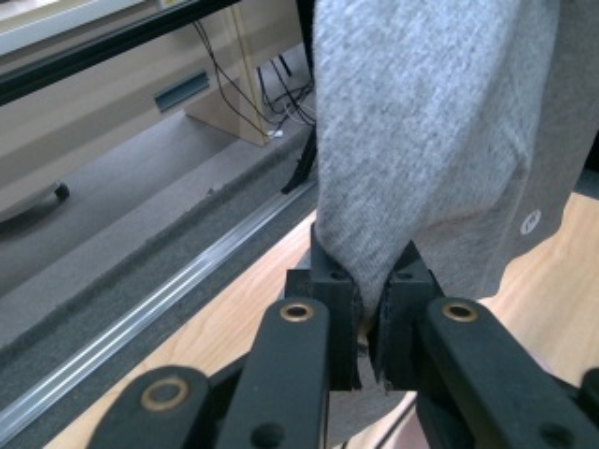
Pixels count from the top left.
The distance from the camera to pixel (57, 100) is 111.2 centimeters.
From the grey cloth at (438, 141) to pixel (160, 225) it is 148.1 centimeters.
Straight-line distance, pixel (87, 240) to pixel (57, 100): 53.7 centimeters.
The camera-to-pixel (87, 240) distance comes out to 146.3 centimeters.
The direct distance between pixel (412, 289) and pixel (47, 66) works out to 88.9 centimeters.
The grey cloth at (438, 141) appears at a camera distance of 8.2 centimeters.
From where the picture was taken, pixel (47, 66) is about 75.9 centimeters away.
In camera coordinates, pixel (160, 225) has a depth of 146.6 centimeters.
